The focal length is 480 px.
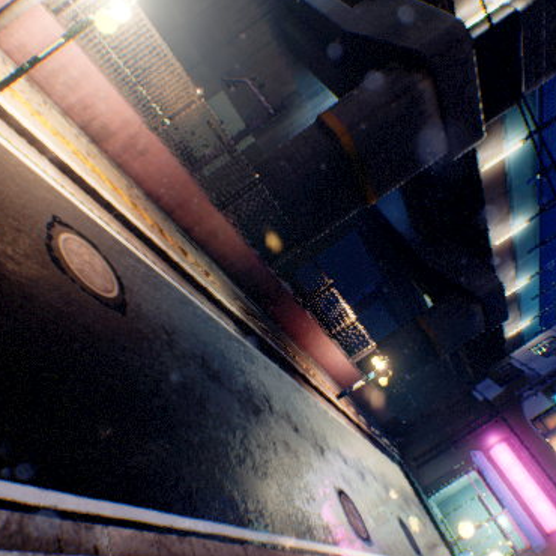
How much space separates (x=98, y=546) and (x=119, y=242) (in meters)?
5.53

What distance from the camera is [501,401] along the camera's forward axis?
24615 mm

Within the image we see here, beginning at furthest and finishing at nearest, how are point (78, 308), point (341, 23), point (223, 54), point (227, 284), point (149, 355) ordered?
point (223, 54), point (341, 23), point (227, 284), point (149, 355), point (78, 308)

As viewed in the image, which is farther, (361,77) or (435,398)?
(435,398)

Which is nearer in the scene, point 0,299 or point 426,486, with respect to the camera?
point 0,299

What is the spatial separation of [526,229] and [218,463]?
813 inches

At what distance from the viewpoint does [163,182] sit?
11.0m

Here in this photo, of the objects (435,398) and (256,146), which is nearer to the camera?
(256,146)

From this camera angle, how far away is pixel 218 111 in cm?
2250

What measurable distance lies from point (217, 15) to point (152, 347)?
17227 millimetres

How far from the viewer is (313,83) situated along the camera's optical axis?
76.2 ft

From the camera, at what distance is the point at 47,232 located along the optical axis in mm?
6350

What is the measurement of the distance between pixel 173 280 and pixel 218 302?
1.77 m

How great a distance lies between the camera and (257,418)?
894cm

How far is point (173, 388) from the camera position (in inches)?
261

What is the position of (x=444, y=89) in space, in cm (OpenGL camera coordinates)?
(488, 544, -1400)

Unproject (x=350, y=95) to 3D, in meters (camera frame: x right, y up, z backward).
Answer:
(2.24, 5.40, -14.61)

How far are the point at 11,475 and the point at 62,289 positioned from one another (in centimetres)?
267

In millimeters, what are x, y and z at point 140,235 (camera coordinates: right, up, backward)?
(-2523, 764, -9310)

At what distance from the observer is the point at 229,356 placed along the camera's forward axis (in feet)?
32.1

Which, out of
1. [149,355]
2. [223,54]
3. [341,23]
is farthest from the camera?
[223,54]

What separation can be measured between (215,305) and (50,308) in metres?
6.10

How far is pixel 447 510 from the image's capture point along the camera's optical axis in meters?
26.3
